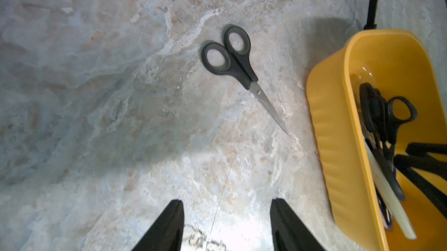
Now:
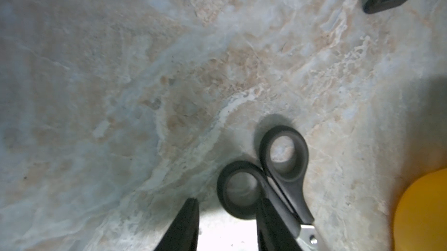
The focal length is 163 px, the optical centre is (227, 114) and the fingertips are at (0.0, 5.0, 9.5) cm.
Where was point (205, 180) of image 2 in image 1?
[194, 54]
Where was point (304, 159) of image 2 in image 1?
[248, 44]
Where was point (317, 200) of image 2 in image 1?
[260, 74]
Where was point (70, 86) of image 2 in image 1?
out of view
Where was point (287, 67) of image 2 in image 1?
[235, 1]
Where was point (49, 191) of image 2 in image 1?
[105, 47]
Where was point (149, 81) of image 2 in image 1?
out of view
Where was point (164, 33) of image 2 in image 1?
out of view
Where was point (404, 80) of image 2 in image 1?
[300, 17]
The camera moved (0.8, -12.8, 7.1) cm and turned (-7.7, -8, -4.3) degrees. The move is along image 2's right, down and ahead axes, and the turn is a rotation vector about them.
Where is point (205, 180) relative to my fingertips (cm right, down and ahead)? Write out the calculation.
Same point in image 1: (194, 54)
Lens distortion: small
Without the rotation = (194, 54) rotated by (7.7, 8, 4.3) degrees = (222, 27)
Shift in y = 27 - 180 = -153 px
Pixels from centre = 27 - 114 = -87 px
Depth = (focal length × move down - pixels from centre × move ahead) / shift = (163 × (-12.8) - (-87) × 7.1) / (-153) = (-2086.4 - (-617.7)) / (-153) = -1468.7 / (-153) = 9.6 cm
Right of the camera ≈ -1.3 cm
Down from the camera ≈ 3.7 cm
Offset = (right, down, depth) - fingertips = (-1.3, 3.7, 9.6) - (0.0, 5.0, 9.5) = (-1.3, -1.3, 0.1) cm
Between the fingers? maybe
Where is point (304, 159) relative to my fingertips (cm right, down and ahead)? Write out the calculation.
Same point in image 1: (248, 44)
Lens distortion: small
Without the rotation = (248, 44) rotated by (7.7, 8, 4.3) degrees = (281, 16)
Shift in y = 16 - 159 = -143 px
Pixels from centre = 16 - 114 = -98 px
Depth = (focal length × move down - pixels from centre × move ahead) / shift = (163 × (-12.8) - (-98) × 7.1) / (-143) = (-2086.4 - (-695.8)) / (-143) = -1390.6 / (-143) = 9.7 cm
Right of the camera ≈ 4.6 cm
Down from the camera ≈ 2.5 cm
Offset = (right, down, depth) - fingertips = (4.6, 2.5, 9.7) - (0.0, 5.0, 9.5) = (4.6, -2.5, 0.2) cm
Between the fingers? no
